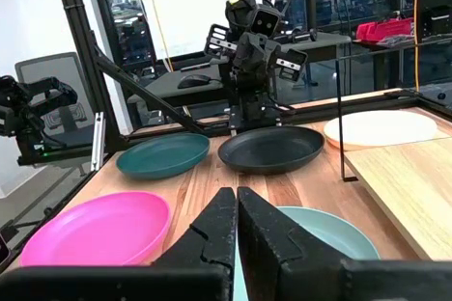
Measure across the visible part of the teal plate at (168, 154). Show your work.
Actual size ≈ 19.3 cm
Edge pixels: (119, 168), (209, 146)
Apparent size = √((209 − 119)² + (168 − 146)²) = 93 px
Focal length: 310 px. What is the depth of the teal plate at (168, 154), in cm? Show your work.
Distance = focal length × actual size ÷ apparent size = 310 × 19.3 ÷ 93 = 64.3 cm
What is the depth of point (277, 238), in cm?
6.8
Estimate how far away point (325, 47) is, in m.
1.03
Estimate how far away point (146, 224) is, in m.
0.45
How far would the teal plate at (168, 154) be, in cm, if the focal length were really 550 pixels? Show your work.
Distance = focal length × actual size ÷ apparent size = 550 × 19.3 ÷ 93 = 114.1 cm
